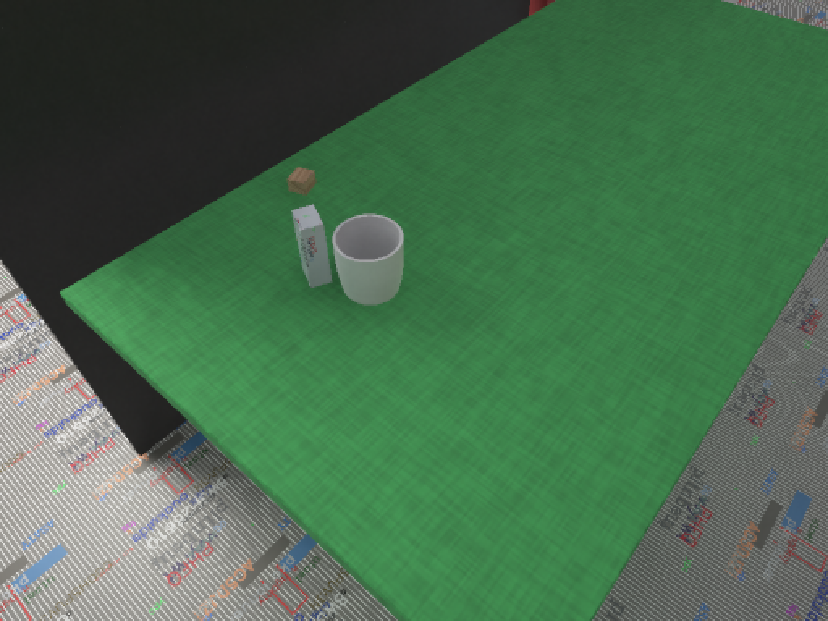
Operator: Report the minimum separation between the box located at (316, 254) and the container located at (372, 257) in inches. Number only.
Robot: 0.4
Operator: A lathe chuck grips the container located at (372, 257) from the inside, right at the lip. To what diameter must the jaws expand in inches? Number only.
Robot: 3.1
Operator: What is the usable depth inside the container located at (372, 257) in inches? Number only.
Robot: 2.9
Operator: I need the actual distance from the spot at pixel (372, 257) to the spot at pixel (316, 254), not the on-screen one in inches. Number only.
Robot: 3.4
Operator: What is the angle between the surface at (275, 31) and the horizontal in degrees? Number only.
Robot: 90
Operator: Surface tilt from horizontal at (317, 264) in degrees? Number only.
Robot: 90
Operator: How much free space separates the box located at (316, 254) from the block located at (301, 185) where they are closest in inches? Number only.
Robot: 5.9
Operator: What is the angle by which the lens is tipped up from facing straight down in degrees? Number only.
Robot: 41
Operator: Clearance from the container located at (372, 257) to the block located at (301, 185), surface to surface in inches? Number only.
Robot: 6.7
